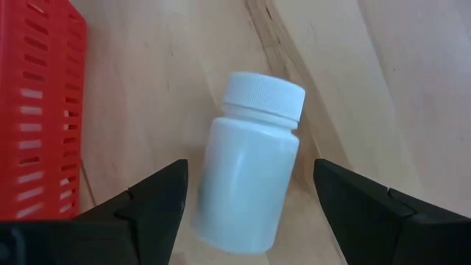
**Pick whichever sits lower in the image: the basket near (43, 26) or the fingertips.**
the fingertips

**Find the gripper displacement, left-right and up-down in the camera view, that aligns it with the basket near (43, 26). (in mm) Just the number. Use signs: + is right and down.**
[-93, -62]

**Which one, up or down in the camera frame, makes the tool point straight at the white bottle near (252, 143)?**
up

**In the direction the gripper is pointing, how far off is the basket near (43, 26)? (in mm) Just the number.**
15

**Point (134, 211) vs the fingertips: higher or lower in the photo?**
lower

